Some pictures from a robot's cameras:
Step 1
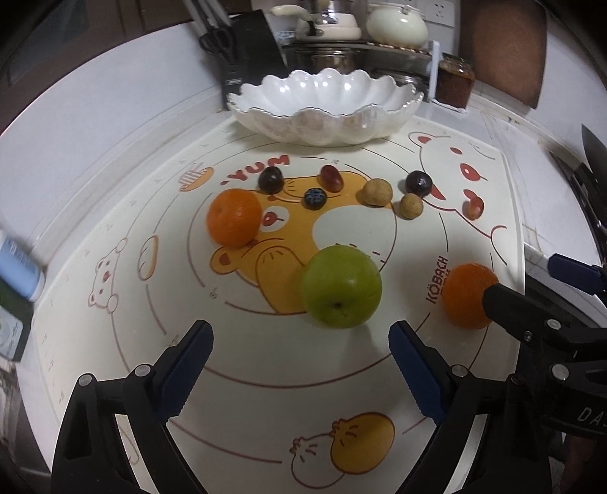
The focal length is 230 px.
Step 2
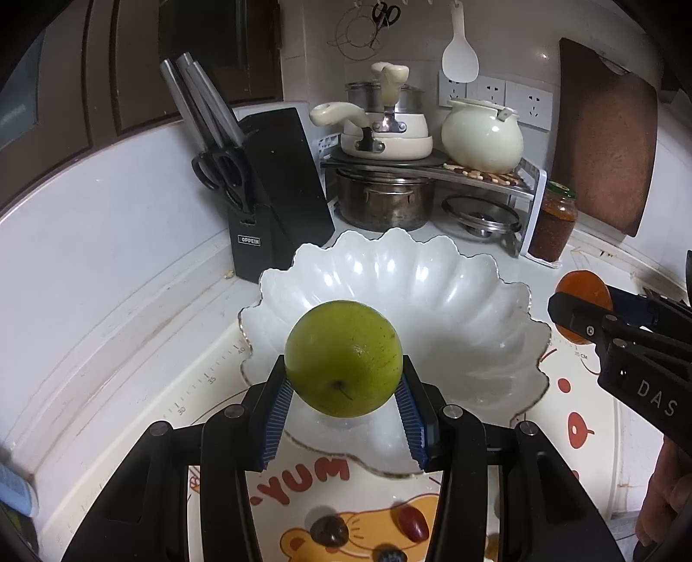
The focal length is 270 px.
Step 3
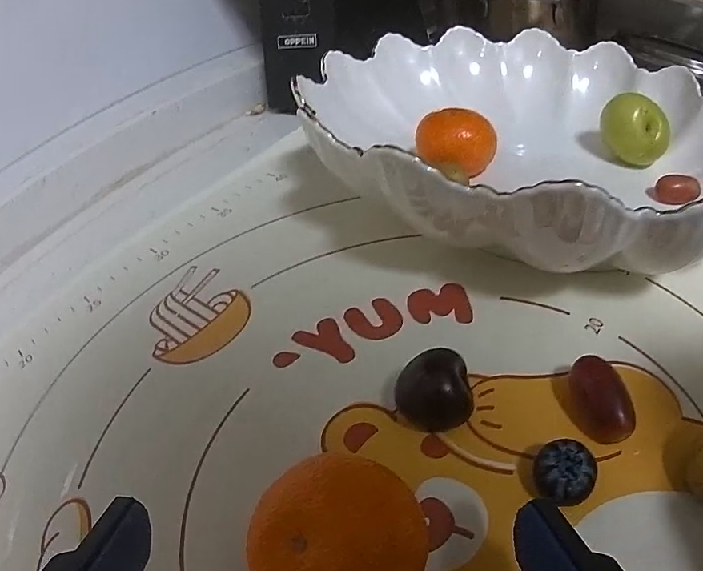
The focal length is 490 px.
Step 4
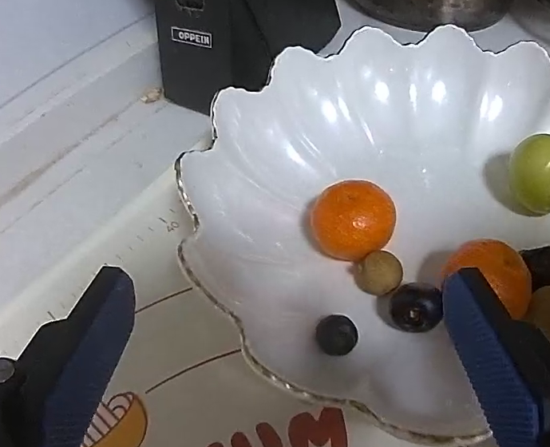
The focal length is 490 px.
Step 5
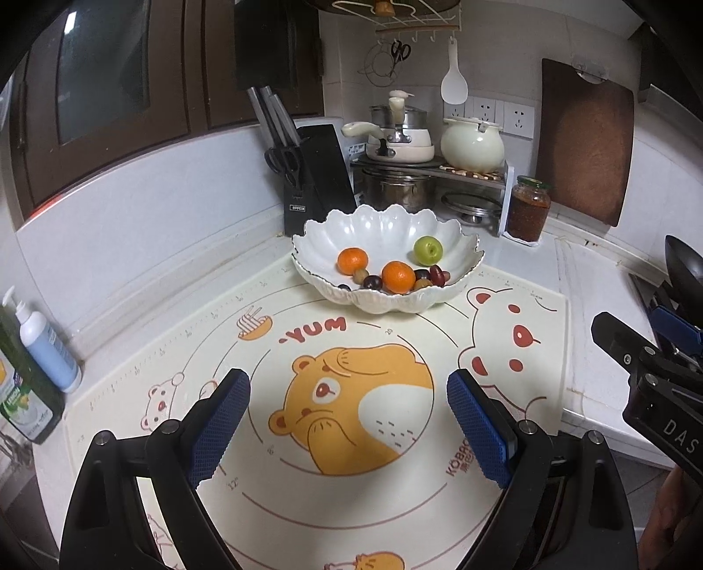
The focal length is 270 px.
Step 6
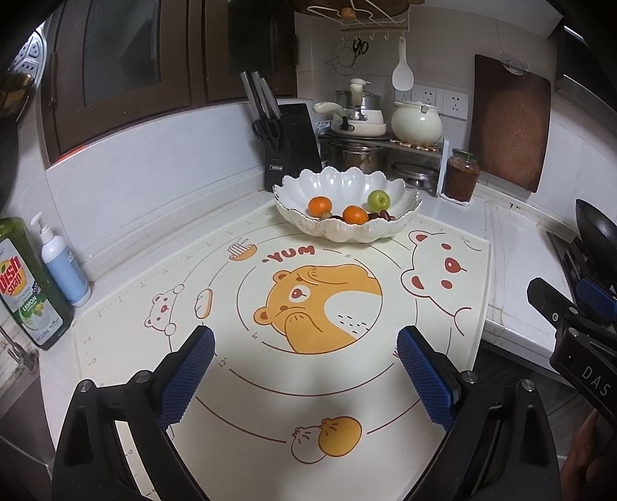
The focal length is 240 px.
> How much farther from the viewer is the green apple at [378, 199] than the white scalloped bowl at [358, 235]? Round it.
Estimated 10 centimetres.
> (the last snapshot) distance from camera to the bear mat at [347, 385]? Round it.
Its depth is about 21 centimetres.
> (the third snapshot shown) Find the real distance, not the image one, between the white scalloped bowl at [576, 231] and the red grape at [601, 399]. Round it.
6 centimetres
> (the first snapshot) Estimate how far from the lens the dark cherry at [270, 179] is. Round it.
Somewhere near 22 centimetres.
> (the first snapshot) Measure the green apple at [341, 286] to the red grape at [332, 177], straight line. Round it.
It comes to 13 centimetres.
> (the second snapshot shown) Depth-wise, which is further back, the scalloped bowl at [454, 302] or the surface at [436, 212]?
The surface at [436, 212], it's more distant.
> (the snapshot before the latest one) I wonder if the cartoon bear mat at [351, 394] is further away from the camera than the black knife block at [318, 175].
No.
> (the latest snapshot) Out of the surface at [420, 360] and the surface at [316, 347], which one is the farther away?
Farther: the surface at [316, 347]
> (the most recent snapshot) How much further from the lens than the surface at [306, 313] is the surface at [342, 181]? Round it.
It's 25 centimetres deeper.
